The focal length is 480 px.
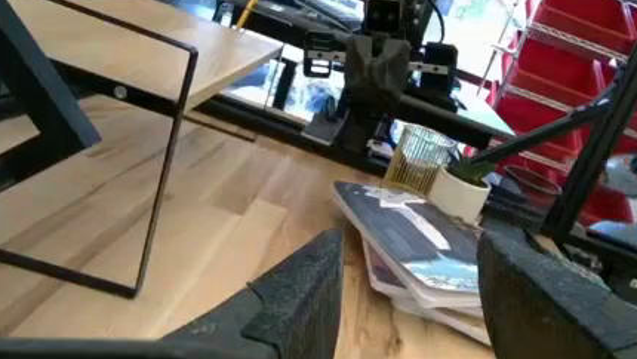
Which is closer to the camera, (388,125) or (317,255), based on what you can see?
(317,255)

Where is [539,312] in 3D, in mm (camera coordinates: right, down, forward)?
(33, 20, 69)

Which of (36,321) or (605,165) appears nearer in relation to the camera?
(36,321)

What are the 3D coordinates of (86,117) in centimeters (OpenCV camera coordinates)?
(-11.7, -3.2, 25.6)

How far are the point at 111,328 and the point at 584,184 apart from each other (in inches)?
27.36

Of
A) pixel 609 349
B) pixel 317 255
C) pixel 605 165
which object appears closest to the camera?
pixel 609 349

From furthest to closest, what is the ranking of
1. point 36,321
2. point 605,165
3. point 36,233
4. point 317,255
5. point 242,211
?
point 605,165
point 242,211
point 36,233
point 36,321
point 317,255

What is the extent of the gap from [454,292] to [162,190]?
269mm

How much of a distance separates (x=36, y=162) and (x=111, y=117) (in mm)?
361

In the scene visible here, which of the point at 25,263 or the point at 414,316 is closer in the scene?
the point at 25,263

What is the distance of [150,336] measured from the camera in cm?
31.7

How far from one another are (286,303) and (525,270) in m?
0.039

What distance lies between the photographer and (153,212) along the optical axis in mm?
334

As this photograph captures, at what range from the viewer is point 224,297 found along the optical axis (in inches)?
14.57

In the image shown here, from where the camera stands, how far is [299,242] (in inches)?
18.77

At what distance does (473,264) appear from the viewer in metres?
0.499

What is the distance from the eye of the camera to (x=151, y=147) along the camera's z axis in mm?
553

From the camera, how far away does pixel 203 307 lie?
354 millimetres

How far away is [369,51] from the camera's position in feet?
1.873

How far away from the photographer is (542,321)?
0.068 meters

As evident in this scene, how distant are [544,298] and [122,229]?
15.02 inches

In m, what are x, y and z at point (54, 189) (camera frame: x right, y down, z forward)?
(-0.219, 0.008, 0.423)

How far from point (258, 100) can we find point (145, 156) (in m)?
0.334
